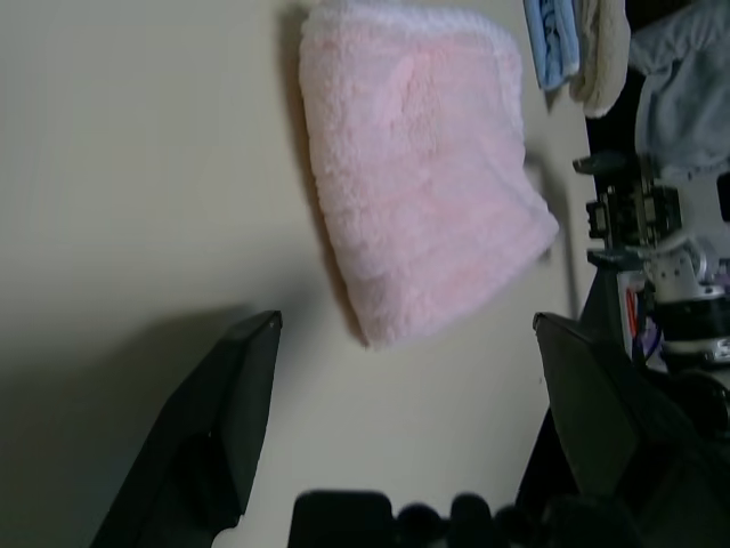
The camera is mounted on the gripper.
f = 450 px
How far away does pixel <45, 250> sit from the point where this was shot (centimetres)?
The range from the camera to pixel <45, 250> is 9.2cm.
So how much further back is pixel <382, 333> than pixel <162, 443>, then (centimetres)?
Pixel <382, 333> is farther from the camera than pixel <162, 443> by 9.8cm.
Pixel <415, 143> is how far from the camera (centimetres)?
Measured from the camera, pixel <415, 143> is 17.3cm away.
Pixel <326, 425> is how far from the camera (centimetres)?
The depth of pixel <326, 425> is 16.1cm.
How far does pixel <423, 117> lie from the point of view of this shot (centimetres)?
Pixel <423, 117> has a depth from the camera of 17.5cm.
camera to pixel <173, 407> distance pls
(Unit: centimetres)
Looking through the camera, pixel <173, 407> is about 8.1cm away.
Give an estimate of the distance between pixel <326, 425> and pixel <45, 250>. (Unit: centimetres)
The real-world distance between pixel <326, 425> and pixel <45, 250> is approximately 10.4cm.
